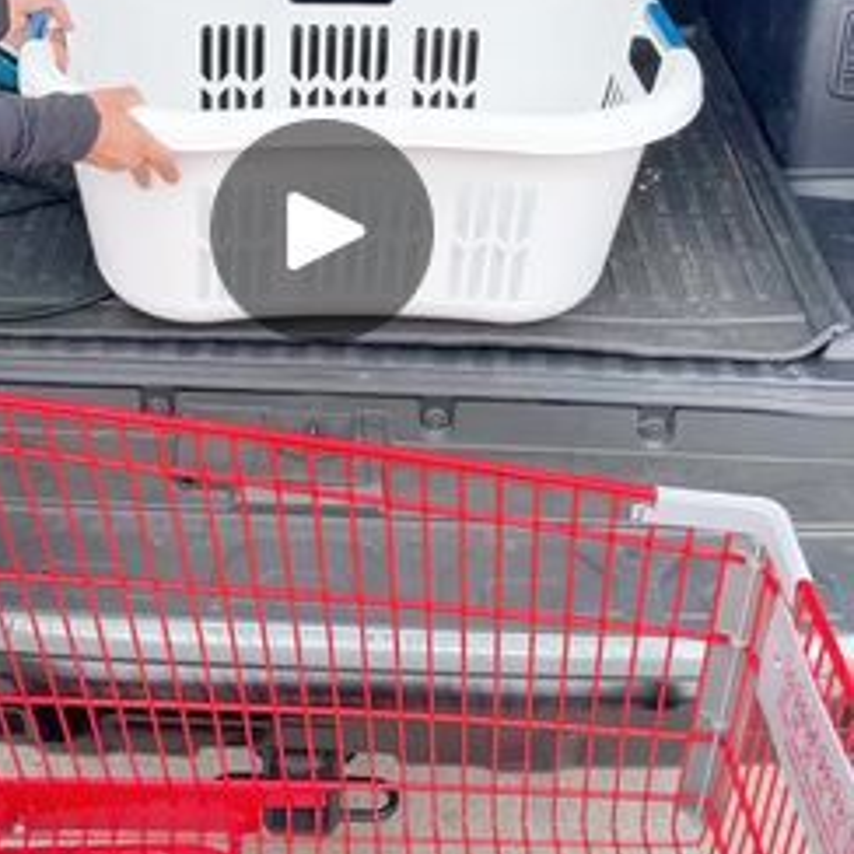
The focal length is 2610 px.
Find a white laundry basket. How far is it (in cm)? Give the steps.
Location: (386, 64)
Opposite edges: (22, 78), (687, 120)
Apparent size = √((687 − 22)² + (120 − 78)²) = 666 px
Physical size ≈ 65.0 cm
Distance = focal length × physical size ÷ apparent size = 2610 × 65.0 ÷ 666 = 254.7 cm
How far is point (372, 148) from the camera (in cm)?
213.1
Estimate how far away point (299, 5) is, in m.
2.586
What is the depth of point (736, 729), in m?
1.926
